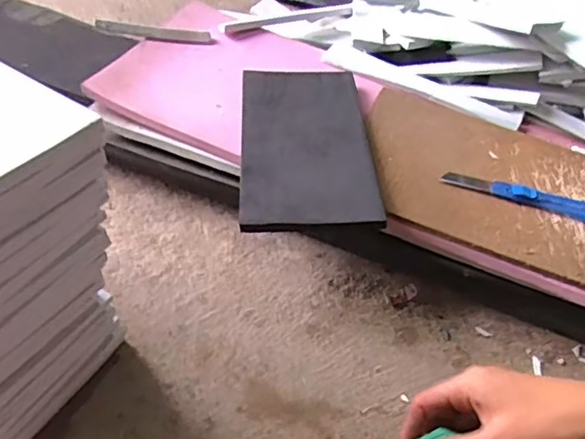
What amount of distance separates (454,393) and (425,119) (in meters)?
0.48

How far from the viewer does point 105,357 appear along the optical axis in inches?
23.09

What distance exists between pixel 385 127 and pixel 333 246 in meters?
0.16

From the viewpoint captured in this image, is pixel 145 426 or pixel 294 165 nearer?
pixel 145 426

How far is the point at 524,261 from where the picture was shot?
0.61m

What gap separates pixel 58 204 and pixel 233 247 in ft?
1.08

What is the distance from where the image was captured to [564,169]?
2.358ft

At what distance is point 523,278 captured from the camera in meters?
0.61

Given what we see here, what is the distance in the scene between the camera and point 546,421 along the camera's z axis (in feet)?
1.03

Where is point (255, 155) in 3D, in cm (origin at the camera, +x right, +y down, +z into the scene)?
(-4.2, -7.3, 65.6)

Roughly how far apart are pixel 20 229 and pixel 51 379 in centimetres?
21.3

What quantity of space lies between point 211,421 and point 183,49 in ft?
1.66

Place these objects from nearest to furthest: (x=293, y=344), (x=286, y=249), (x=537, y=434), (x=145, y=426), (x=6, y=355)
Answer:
1. (x=537, y=434)
2. (x=6, y=355)
3. (x=145, y=426)
4. (x=293, y=344)
5. (x=286, y=249)

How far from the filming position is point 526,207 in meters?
0.66

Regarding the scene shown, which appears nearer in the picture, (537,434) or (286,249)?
(537,434)

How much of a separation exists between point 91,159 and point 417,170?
41.0 centimetres

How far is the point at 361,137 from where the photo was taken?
2.289 feet

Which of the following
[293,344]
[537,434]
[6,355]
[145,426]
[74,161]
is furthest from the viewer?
[293,344]

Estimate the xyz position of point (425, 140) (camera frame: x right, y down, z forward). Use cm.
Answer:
(16.7, -9.9, 71.6)

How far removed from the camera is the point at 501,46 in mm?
757

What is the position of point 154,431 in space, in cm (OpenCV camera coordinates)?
(-13.3, 20.4, 55.5)

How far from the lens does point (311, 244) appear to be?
28.08 inches

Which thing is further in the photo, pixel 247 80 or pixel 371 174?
pixel 247 80
